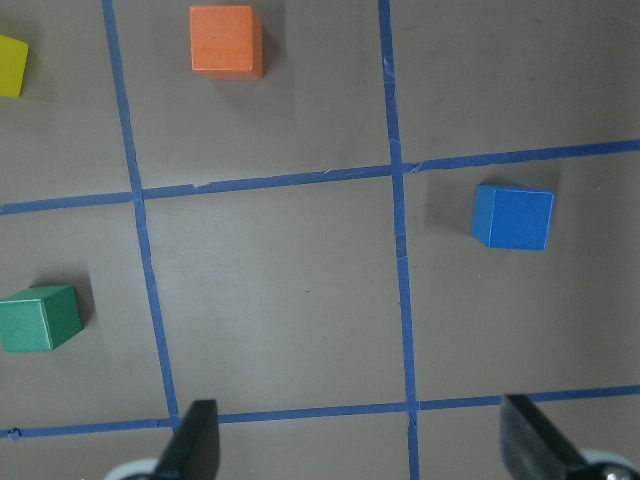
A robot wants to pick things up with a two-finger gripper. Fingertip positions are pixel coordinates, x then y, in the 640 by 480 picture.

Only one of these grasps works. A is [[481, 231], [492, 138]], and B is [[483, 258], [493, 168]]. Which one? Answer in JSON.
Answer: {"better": "B", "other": "finger_hits_object"}

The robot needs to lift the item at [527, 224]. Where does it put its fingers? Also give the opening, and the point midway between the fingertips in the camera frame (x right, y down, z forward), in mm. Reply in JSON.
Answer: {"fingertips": [[459, 214], [556, 215]], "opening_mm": 85, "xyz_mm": [163, -22, 407]}

